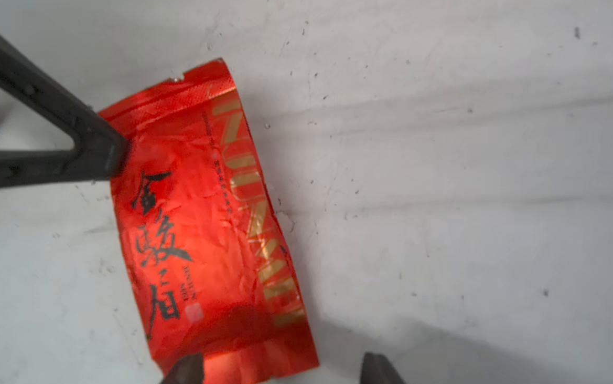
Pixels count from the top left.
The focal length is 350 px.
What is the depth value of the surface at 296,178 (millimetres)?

141 millimetres

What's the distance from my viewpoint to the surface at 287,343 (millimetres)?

113 millimetres

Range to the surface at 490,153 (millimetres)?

127 millimetres

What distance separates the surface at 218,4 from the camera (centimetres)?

18.8 centimetres

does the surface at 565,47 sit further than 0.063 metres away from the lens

Yes

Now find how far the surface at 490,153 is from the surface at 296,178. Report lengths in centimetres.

7.0 centimetres

